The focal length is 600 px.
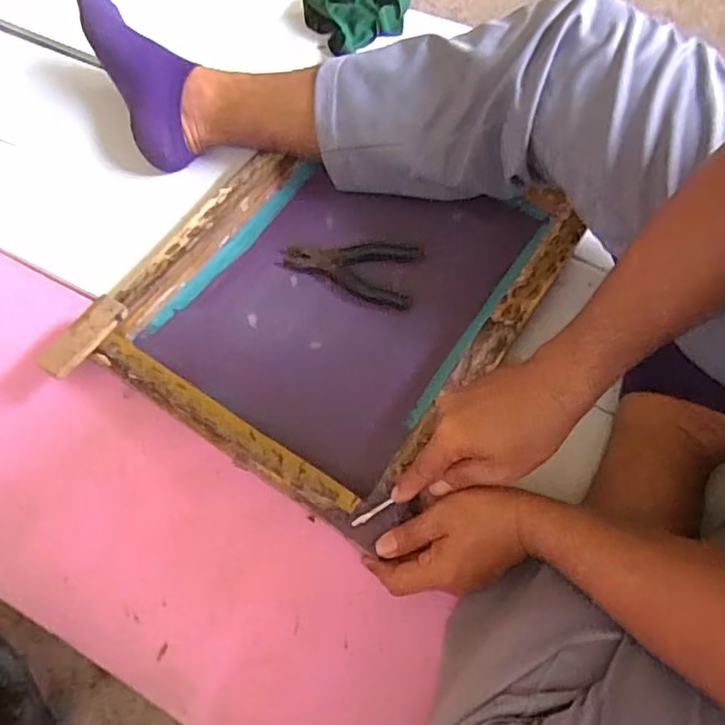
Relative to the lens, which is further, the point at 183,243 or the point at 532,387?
the point at 183,243

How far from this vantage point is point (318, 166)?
2.224 ft

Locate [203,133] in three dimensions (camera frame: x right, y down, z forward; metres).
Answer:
(-0.177, -0.255, 0.669)

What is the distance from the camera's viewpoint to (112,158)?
27.36 inches

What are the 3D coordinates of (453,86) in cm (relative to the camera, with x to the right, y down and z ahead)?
(8.4, -25.4, 55.2)

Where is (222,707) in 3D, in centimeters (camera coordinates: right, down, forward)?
(-11.0, 27.1, 47.2)

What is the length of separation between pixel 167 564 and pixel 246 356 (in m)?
0.206

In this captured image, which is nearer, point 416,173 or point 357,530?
point 357,530

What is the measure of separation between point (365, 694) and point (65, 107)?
0.721 m

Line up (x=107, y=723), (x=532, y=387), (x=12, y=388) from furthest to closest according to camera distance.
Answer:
(x=12, y=388), (x=107, y=723), (x=532, y=387)

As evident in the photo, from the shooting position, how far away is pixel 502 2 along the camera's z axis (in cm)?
83.4

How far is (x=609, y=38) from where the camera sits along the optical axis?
0.490 meters

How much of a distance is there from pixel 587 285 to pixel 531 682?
1.342 ft

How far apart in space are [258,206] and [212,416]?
25.3 cm

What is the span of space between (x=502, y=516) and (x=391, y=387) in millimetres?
185

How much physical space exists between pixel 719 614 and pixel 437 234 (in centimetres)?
44.7

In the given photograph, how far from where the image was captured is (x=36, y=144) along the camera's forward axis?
714 millimetres

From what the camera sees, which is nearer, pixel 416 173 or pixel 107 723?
pixel 107 723

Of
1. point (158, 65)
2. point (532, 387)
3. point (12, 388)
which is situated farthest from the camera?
point (158, 65)

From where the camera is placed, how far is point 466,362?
1.834ft

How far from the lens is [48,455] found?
54.8cm

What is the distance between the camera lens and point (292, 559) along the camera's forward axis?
0.521 m

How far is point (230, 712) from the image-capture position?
47.0 cm
